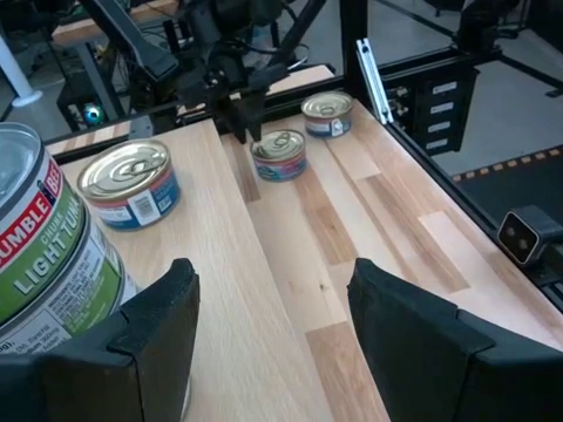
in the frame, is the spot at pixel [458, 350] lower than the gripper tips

yes

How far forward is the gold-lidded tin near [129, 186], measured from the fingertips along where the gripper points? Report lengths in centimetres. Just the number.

20.5

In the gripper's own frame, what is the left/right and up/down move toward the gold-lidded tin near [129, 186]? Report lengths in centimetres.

left 10.1, down 3.0

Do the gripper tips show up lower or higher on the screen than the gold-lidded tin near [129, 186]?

lower

